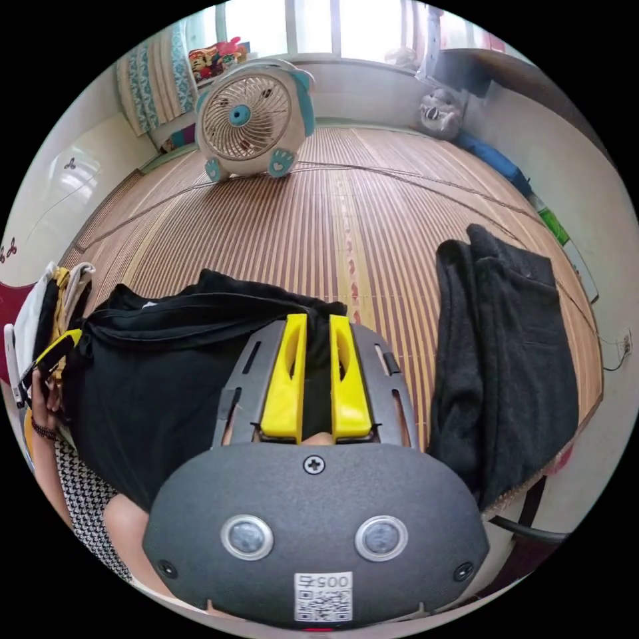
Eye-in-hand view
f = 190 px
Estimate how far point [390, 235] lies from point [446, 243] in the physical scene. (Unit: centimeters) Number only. 10.4
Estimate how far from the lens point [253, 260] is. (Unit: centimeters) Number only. 30.3
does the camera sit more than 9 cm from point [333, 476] No
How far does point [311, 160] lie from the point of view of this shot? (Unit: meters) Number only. 0.480
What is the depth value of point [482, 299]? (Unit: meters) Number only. 0.204
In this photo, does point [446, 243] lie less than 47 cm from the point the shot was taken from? Yes
